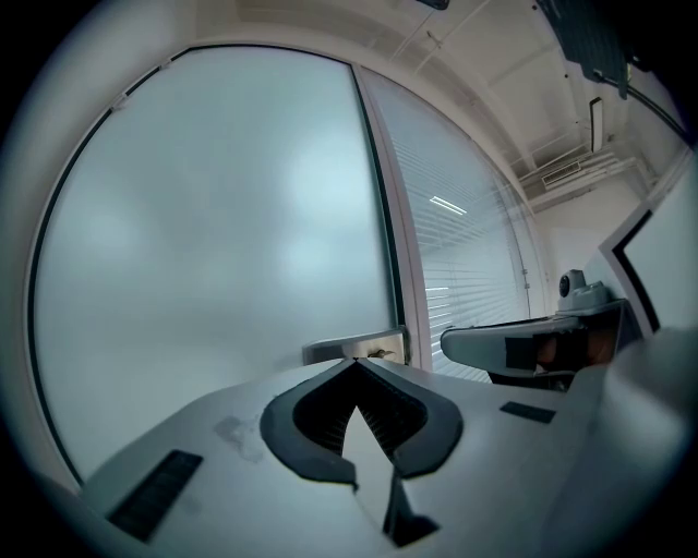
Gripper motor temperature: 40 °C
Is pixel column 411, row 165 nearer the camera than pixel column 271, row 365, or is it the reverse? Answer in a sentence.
Of pixel column 411, row 165 and pixel column 271, row 365, the camera is closer to pixel column 271, row 365.
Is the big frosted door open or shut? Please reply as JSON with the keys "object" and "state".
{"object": "frosted door", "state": "shut"}
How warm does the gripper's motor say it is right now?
The gripper motor's temperature reads 40 °C.
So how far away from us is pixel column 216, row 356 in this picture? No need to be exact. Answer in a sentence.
Seen from the camera, pixel column 216, row 356 lies at a depth of 7 inches.
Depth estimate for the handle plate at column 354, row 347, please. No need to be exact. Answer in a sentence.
The depth of the handle plate at column 354, row 347 is 10 inches.
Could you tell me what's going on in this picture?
A fisheye view shows a grey gripper with dark, curved jaws in front of a metal handle on a large frosted panel, beside a window with blinds and some other equipment on the right.
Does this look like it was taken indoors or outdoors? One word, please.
Indoors
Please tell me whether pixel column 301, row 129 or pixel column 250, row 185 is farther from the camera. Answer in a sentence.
Of pixel column 301, row 129 and pixel column 250, row 185, the camera is farther from pixel column 301, row 129.
